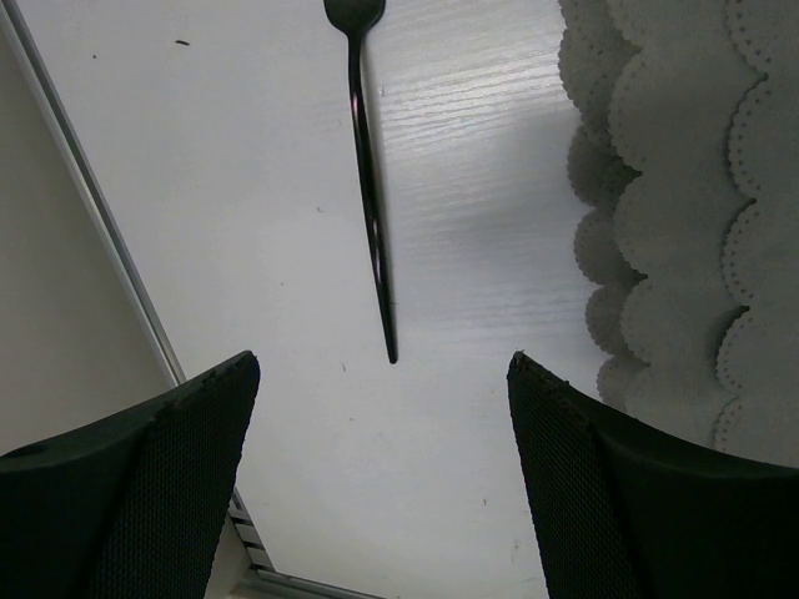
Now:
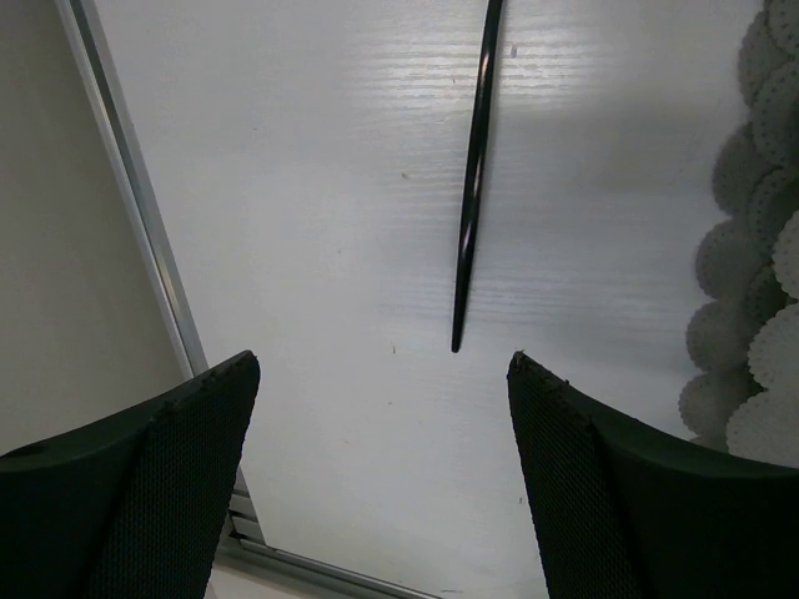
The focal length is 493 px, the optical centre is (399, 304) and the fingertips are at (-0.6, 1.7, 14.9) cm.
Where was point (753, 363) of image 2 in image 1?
[629, 340]
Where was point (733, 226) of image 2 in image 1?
[597, 215]
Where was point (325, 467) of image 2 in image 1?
[309, 488]
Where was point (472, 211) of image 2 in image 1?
[376, 235]
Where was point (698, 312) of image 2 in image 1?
[590, 299]
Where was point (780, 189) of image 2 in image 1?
[624, 176]
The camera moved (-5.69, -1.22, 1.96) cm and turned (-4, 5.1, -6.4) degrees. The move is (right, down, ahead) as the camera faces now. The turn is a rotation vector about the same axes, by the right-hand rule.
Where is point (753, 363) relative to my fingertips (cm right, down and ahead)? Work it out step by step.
Match in image 1: (629, 340)
Lens distortion: small
Without the rotation = (629, 340) rotated by (4, -5.1, 6.4) degrees = (574, 327)
Parallax in x = 574 − 753 = -179 px
Pixels from centre = 574 − 399 = 175 px
Depth = (focal length × move right − pixels from centre × move ahead) / parallax = (493 × (-5.69) − 175 × 1.96) / (-179) = (-2805.17 − 343) / (-179) = -3148.17 / (-179) = 17.6 cm
Right of the camera ≈ 12.8 cm
Down from the camera ≈ 2.2 cm
From the fingertips = (right, down, depth) − fingertips = (12.8, 2.2, 17.6) − (-0.6, 1.7, 14.9) = (13.4, 0.5, 2.7) cm
Would closing now pinch that exact spot? no
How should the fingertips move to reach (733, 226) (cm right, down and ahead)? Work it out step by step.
Match in image 1: (597, 215)
Lens distortion: small
Without the rotation = (597, 215) rotated by (4, -5.1, 6.4) degrees = (560, 202)
Parallax in x = 560 − 733 = -173 px
Pixels from centre = 560 − 399 = 161 px
Depth = (focal length × move right − pixels from centre × move ahead) / parallax = (493 × (-5.69) − 161 × 1.96) / (-173) = (-2805.17 − 315.56) / (-173) = -3120.73 / (-173) = 18.0 cm
Right of the camera ≈ 12.4 cm
Down from the camera ≈ -2.9 cm
From the fingertips = (right, down, depth) − fingertips = (12.4, -2.9, 18.0) − (-0.6, 1.7, 14.9) = (13.0, -4.6, 3.1) cm
Would closing now pinch that exact spot? no
